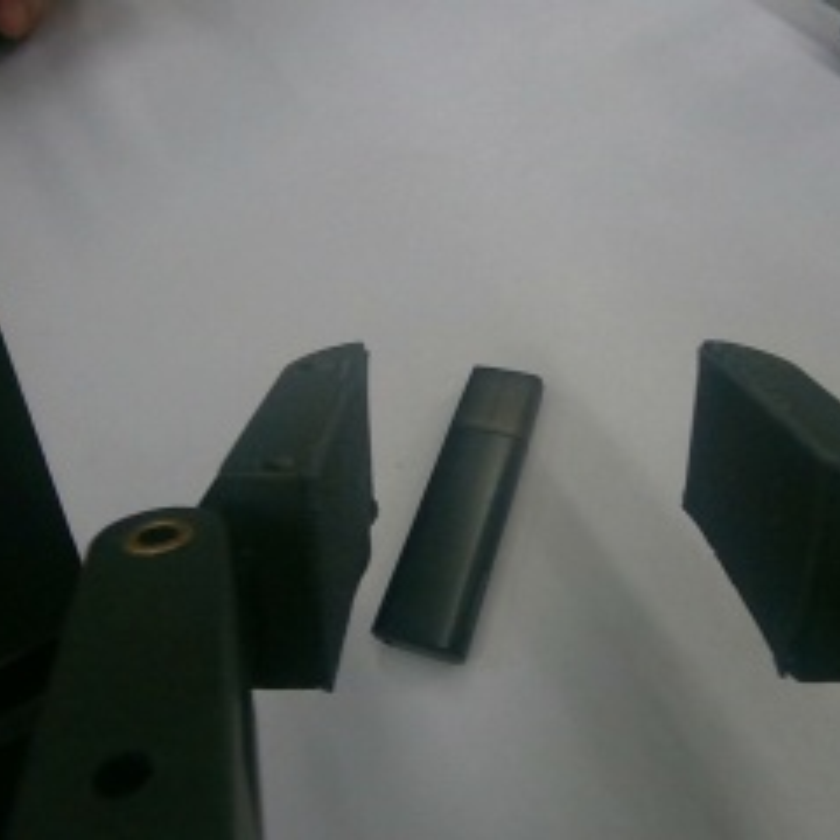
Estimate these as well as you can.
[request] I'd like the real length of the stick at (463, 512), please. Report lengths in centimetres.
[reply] 6.0 centimetres
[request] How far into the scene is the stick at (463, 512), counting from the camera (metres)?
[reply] 0.148 metres
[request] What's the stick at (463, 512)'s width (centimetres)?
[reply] 1.6 centimetres
